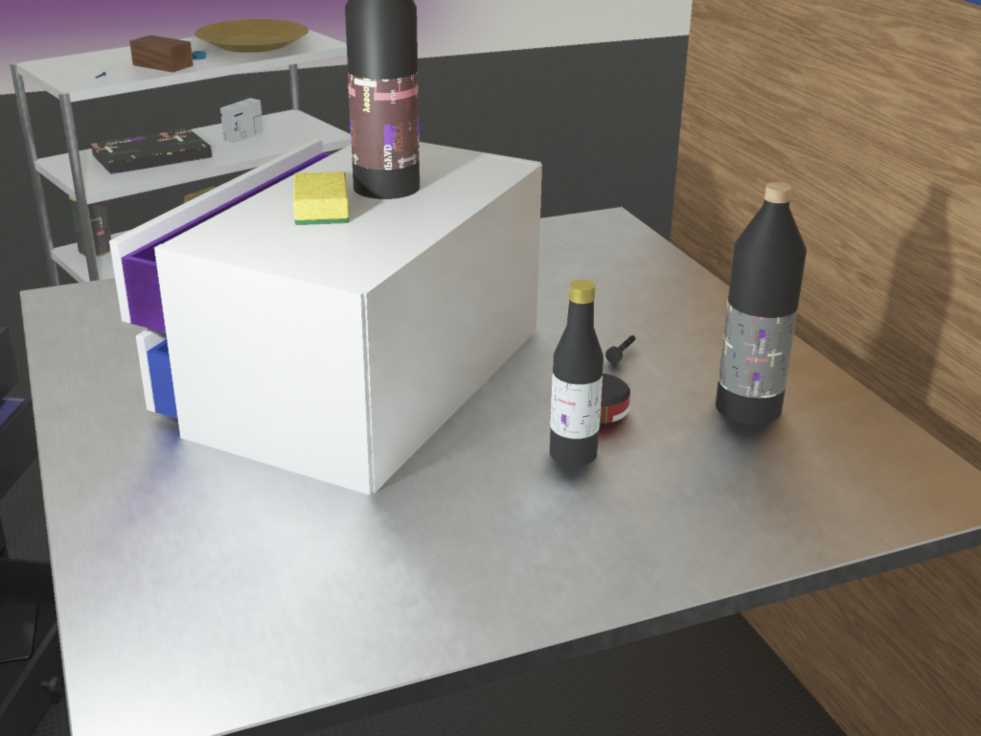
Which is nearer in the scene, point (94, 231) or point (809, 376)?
point (809, 376)

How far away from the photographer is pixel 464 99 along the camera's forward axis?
212.45 inches

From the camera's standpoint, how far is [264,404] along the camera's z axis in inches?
54.86

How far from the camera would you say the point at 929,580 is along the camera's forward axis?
68.86 inches

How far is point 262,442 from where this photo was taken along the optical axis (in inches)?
56.06

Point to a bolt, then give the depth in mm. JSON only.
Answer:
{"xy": [617, 352], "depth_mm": 1659}

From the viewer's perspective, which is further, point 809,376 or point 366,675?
point 809,376

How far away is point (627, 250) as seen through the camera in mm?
2031

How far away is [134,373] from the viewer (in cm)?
163.1

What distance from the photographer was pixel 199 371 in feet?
4.651

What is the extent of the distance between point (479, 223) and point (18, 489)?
162.1 cm

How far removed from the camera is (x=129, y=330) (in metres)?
1.745

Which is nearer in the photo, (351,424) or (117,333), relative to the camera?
(351,424)

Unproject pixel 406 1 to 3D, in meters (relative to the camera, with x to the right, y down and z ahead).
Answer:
(-0.101, -0.442, 1.412)

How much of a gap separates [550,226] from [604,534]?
36.12 inches

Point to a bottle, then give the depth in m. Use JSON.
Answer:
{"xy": [577, 382], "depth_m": 1.384}

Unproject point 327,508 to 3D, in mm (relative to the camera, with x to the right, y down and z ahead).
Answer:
(-189, 163, 1357)

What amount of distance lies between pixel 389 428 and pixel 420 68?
15.589 feet

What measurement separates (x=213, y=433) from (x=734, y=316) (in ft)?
2.198
